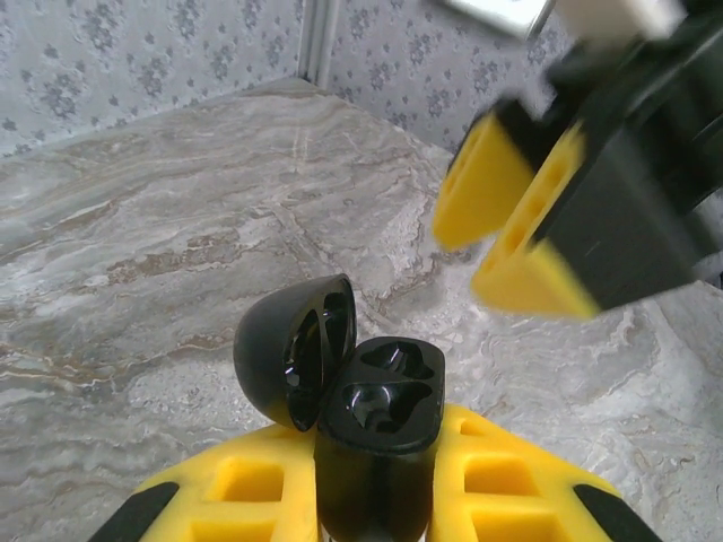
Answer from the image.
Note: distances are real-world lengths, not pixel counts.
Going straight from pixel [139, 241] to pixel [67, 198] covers 3.6 inches.
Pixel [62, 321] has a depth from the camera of 12.7 inches.
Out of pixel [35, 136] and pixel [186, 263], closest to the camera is pixel [186, 263].
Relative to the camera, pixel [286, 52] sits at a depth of 29.4 inches.
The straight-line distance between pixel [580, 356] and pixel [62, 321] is 17.2 inches.
